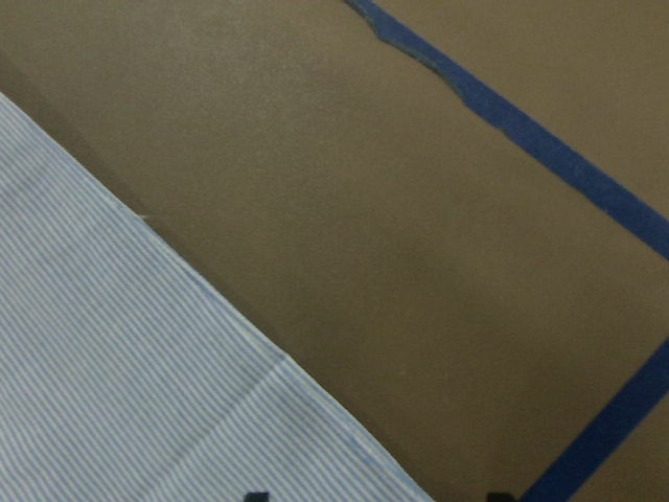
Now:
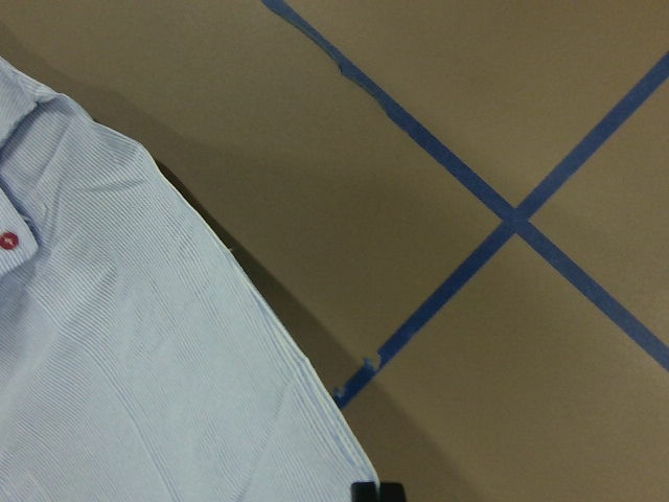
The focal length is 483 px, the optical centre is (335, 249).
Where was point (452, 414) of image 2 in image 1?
out of view
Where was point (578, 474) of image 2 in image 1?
out of view
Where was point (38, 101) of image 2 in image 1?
out of view
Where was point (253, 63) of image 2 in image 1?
[222, 32]
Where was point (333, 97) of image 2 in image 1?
[361, 80]
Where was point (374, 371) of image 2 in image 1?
out of view
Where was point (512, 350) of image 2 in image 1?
out of view
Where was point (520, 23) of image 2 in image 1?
out of view
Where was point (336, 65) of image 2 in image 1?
[364, 28]
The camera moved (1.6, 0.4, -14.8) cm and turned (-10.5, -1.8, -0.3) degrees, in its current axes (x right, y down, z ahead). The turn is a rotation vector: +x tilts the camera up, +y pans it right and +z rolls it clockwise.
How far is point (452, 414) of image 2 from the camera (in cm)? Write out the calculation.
Match in image 1: out of view, so can't triangulate
Depth: about 30.1 cm
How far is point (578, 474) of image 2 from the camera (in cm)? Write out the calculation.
Match in image 1: out of view, so can't triangulate
Depth: about 28.6 cm
